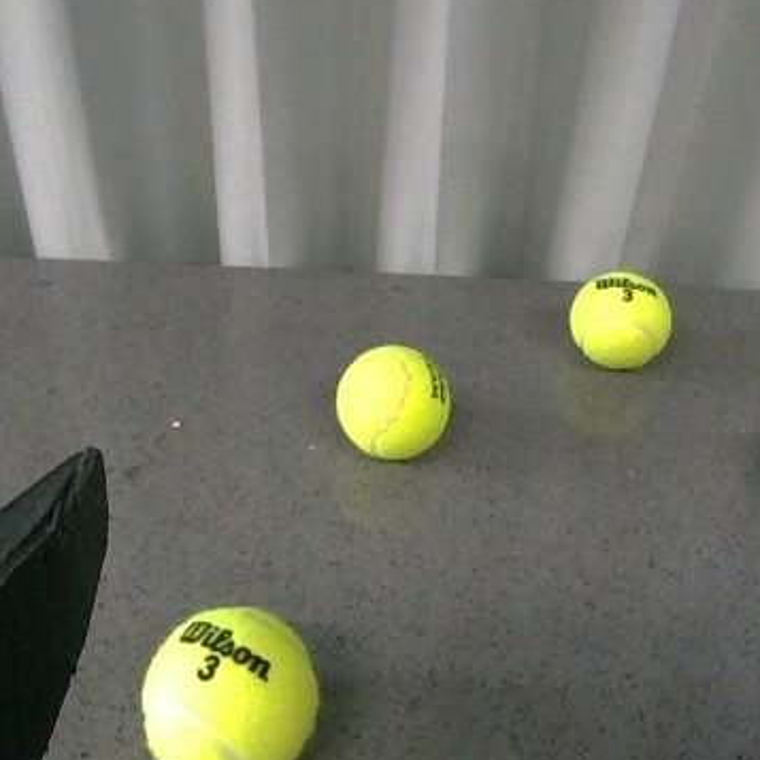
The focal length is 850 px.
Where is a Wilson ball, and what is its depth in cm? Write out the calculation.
Location: (230, 699)
Edges: (141, 701), (320, 701)
Size in the image = 320 - 141 = 179 px
Physical size ~ 6.7 cm
Depth = focal length * physical size / size in the image = 850 * 6.7 / 179 = 31.8 cm
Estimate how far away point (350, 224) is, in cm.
71.4
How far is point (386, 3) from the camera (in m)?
0.605
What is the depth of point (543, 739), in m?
0.360
